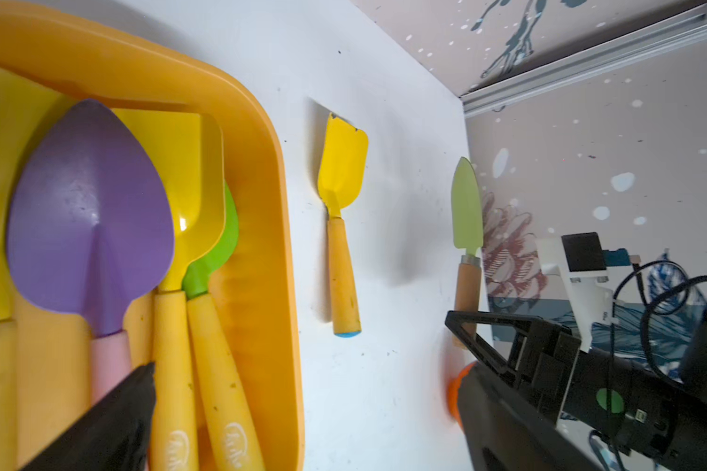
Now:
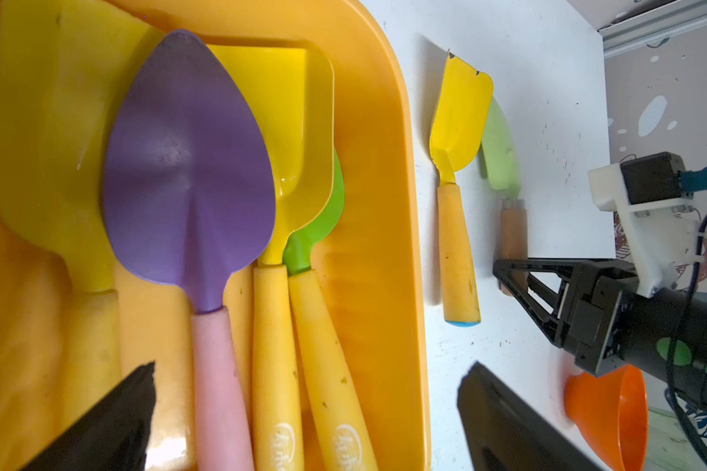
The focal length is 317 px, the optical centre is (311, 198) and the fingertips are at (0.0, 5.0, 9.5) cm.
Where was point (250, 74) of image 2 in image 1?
[151, 132]
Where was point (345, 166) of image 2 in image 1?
[238, 206]
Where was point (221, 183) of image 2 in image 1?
[124, 223]
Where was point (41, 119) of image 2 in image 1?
out of view
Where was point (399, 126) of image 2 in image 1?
[276, 175]
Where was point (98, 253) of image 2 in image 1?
out of view
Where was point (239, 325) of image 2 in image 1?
[138, 346]
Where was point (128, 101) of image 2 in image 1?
[38, 154]
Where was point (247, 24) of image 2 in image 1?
[149, 92]
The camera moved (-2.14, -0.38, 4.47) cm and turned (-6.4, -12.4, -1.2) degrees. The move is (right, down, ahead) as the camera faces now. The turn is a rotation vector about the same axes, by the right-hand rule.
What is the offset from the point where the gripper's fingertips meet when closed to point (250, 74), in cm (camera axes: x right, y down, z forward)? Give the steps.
Same point in image 1: (151, 132)
Lens distortion: small
Corrected for the turn = (151, 132) rotated by (6.4, 12.4, 1.2) degrees = (228, 98)
Disparity in y = 98 − 74 = 24 px
Pixels from centre = 98 − 198 = -100 px
Depth = (focal length × move down − pixels from centre × move ahead) ÷ disparity = (317 × (-0.38) − (-100) × 4.47) ÷ 24 = (-120.46 − (-447)) ÷ 24 = 326.54 ÷ 24 = 13.6 cm
Right of the camera ≈ -2.6 cm
Down from the camera ≈ -5.0 cm
From the fingertips = (right, down, depth) − fingertips = (-2.6, -5.0, 13.6) − (0.0, 5.0, 9.5) = (-2.6, -10.0, 4.1) cm
Between the fingers? no
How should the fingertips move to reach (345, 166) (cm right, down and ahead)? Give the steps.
Same point in image 1: (238, 206)
Lens distortion: small
Corrected for the turn = (238, 206) rotated by (6.4, 12.4, 1.2) degrees = (308, 170)
Disparity in x = 308 − 345 = -37 px
Pixels from centre = 308 − 311 = -3 px
Depth = (focal length × move right − pixels from centre × move ahead) ÷ disparity = (317 × (-2.14) − (-3) × 4.47) ÷ (-37) = (-678.38 − (-13.41)) ÷ (-37) = -664.97 ÷ (-37) = 18.0 cm
Right of the camera = (x − centre x) × depth ÷ focal length = (345 − 311) × 18.0 ÷ 317 = 1.9 cm
Down from the camera = (y − centre y) × depth ÷ focal length = (166 − 198) × 18.0 ÷ 317 = -1.8 cm
From the fingertips = (right, down, depth) − fingertips = (1.9, -1.8, 18.0) − (0.0, 5.0, 9.5) = (1.9, -6.8, 8.5) cm
Between the fingers? no
